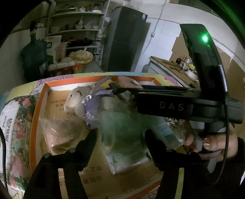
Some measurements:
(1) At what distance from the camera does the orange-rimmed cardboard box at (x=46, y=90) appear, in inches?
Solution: 6.1 in.
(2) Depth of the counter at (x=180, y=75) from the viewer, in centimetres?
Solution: That's 77.3 cm.
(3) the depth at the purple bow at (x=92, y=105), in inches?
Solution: About 4.7 in.
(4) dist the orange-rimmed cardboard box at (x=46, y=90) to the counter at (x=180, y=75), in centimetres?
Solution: About 101.4 cm apart.
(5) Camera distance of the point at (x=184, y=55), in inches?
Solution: Its depth is about 40.1 in.
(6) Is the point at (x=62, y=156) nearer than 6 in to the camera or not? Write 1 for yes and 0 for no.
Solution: 1
